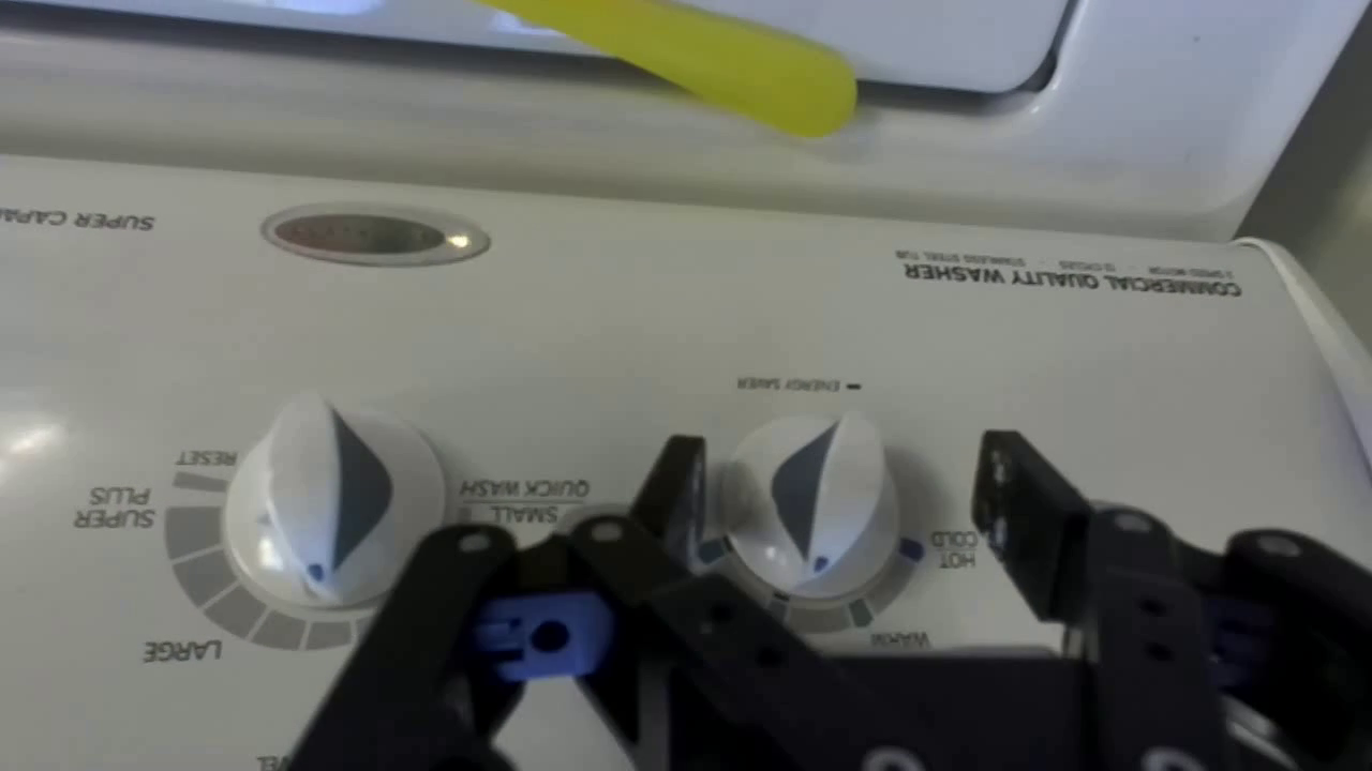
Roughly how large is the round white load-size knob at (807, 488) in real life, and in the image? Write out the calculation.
Actual size ≈ 3.9 cm
Endpoints: (798, 417), (822, 597)
Size in pixels = √((822 − 798)² + (597 − 417)²) = 182 px
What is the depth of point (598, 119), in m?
0.209
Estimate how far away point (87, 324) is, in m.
0.160
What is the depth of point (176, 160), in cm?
19.7
